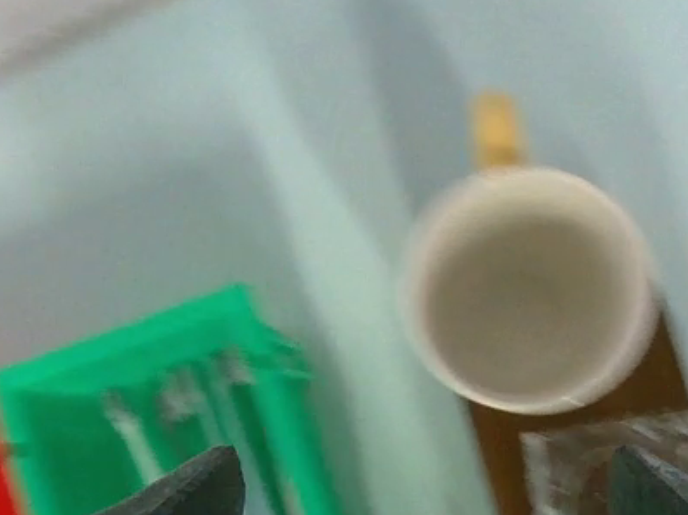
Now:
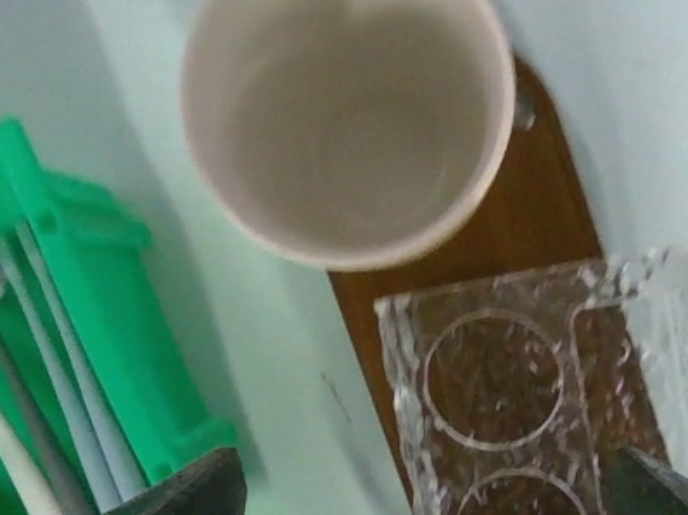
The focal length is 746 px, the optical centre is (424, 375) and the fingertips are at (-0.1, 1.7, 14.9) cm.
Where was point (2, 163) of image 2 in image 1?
[230, 316]
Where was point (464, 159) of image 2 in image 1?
[603, 336]
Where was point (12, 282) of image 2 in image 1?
[197, 404]
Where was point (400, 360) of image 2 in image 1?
[541, 483]
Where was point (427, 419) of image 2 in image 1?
out of view
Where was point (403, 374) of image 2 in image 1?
[544, 494]
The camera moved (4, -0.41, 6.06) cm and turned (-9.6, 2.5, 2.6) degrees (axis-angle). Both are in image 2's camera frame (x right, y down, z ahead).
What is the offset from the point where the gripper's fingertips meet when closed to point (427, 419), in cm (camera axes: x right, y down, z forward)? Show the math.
Same point in image 1: out of view, so can't triangulate
Estimated depth ≈ 20.8 cm
Right of the camera = (x - centre x) · depth / focal length = (427 - 424) · 20.8 / 746 = 0.1 cm
Down from the camera = (y - centre y) · depth / focal length = (419 - 375) · 20.8 / 746 = 1.2 cm
Offset = (right, down, depth) - fingertips = (0.1, 1.2, 20.8) - (-0.1, 1.7, 14.9) = (0.2, -0.5, 5.9) cm
Would the fingertips close on that exact spot? no
